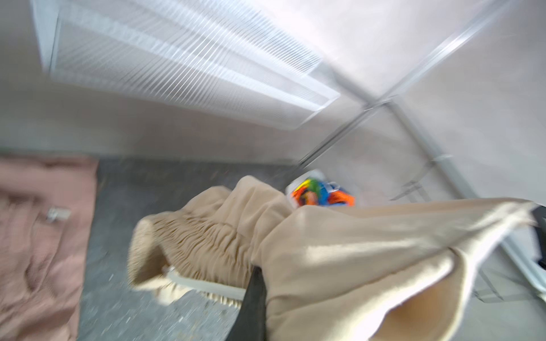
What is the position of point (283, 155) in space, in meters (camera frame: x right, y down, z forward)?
(0.048, -0.036, 0.874)

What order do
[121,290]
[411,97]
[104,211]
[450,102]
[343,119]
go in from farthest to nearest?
[343,119]
[411,97]
[450,102]
[104,211]
[121,290]

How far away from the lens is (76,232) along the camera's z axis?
0.362 meters

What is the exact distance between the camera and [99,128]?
1.397ft

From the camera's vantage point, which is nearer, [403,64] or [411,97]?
[403,64]

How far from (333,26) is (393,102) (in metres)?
0.440

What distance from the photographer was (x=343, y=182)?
875 millimetres

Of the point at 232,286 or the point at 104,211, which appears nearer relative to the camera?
the point at 232,286

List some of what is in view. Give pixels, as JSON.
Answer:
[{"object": "gathered waistband", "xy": [207, 236]}]

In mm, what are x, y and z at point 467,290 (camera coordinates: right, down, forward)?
(90, 55, 88)

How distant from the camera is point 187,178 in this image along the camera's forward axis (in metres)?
0.560

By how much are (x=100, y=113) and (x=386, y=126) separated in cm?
87.8

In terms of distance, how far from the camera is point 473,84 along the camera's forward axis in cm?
56.1

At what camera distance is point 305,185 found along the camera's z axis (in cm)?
74.2

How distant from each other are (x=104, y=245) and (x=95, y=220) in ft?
0.173

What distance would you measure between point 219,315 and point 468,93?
34.96 inches

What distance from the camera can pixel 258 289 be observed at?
74 millimetres

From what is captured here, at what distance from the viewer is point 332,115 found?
756 mm
